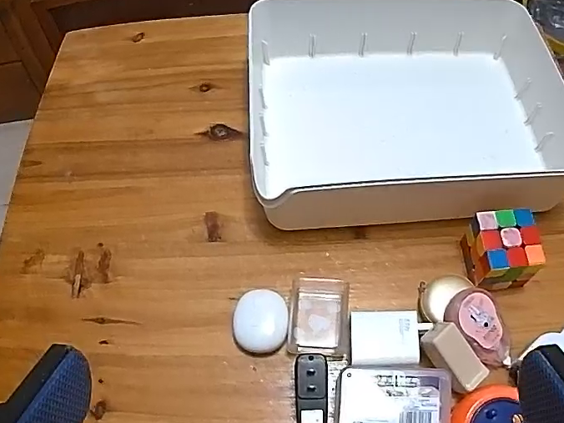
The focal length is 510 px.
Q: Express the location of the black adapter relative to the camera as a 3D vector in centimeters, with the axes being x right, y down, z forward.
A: (1.0, 14.6, 38.1)
